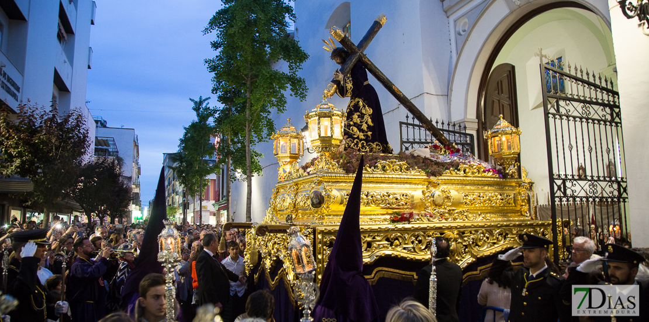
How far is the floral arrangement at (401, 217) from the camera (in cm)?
543.8
